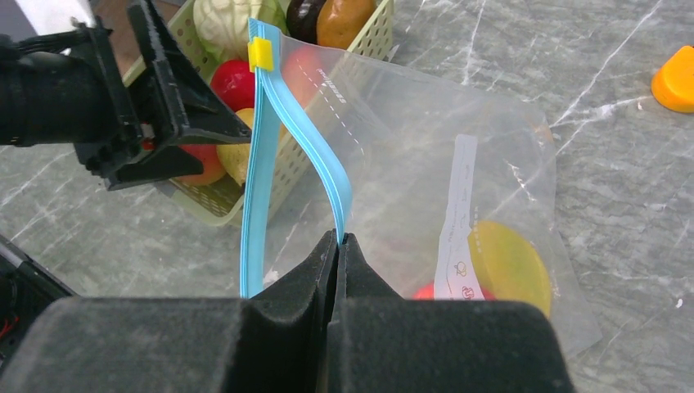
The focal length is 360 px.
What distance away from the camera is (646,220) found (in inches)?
12.52

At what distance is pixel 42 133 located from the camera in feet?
0.692

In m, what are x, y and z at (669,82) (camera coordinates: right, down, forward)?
(0.299, -0.106, 0.332)

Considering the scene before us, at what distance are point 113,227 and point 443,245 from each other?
0.384 metres

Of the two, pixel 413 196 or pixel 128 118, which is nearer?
pixel 128 118

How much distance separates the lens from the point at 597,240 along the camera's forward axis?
32.1 centimetres

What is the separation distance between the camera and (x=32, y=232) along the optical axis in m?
0.443

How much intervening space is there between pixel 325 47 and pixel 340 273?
0.323m

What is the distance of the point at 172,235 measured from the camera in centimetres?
40.4

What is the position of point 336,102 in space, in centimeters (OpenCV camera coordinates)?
(-1.8, -10.1, 38.9)

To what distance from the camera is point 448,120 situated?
1.254 ft

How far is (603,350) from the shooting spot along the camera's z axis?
0.295 metres

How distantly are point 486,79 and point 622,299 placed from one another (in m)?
0.249

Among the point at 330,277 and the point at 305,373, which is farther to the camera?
the point at 330,277

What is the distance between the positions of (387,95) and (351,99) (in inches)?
1.66

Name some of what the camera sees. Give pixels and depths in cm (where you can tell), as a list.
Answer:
- clear zip-top bag (410, 164)
- yellow fruit (507, 265): 32.1 cm
- teal-blue zipper (315, 156)

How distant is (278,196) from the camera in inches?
14.40

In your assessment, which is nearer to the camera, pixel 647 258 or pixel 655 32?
pixel 647 258
